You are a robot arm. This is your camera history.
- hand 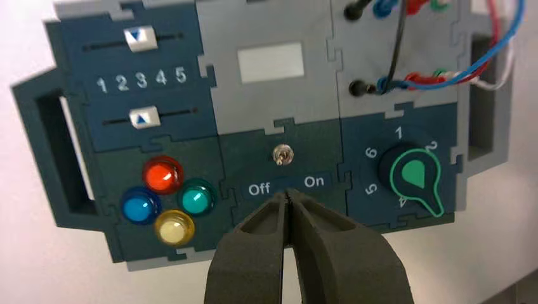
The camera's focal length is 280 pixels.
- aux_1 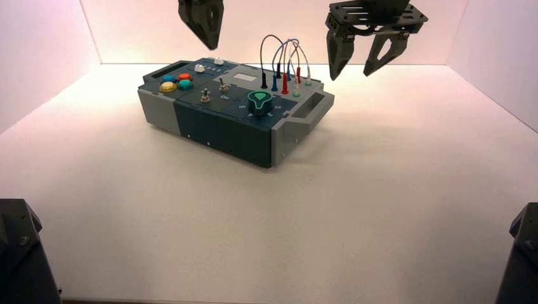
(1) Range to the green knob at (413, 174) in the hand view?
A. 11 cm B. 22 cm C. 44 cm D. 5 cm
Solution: B
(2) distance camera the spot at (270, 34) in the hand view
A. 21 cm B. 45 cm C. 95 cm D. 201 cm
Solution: A
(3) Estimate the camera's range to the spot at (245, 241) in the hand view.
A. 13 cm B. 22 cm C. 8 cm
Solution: C
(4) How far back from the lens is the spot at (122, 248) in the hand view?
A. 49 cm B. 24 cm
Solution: B
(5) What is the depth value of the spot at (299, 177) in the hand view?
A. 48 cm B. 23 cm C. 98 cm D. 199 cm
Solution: B
